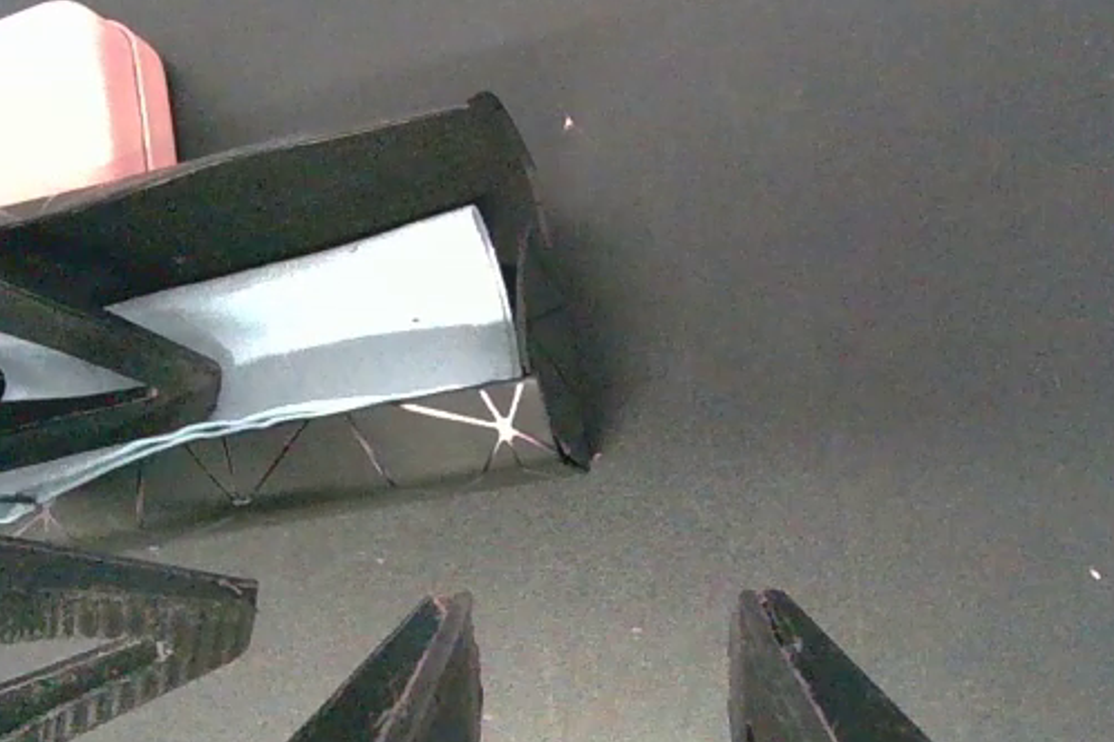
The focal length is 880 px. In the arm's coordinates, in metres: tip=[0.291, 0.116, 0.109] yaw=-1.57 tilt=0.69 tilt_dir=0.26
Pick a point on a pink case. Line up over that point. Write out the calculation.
Pink case: at (39, 106)
Going straight down, the gripper lands at: (701, 576)
Offset right in the picture ≈ -0.163 m
Offset up in the picture ≈ 0.117 m
Picture right, in the arm's axes = (cos(yaw), sin(yaw)) = (cos(-1.57), sin(-1.57)) = (0.001, -1.000)
Picture up, in the arm's axes = (-sin(yaw), cos(yaw)) = (1.000, 0.001)
Move = offset right × picture right + offset up × picture up = -0.163 × (0.001, -1.000) + 0.117 × (1.000, 0.001) = (0.117, 0.163) m
New position = tip + move = (0.291, 0.116) + (0.117, 0.163) = (0.408, 0.279) m
Distance to move = √(0.117² + 0.163²) = 0.201 m
Lined up to begin with (within 0.02 m)? 0.201 ≥ 0.02, so no
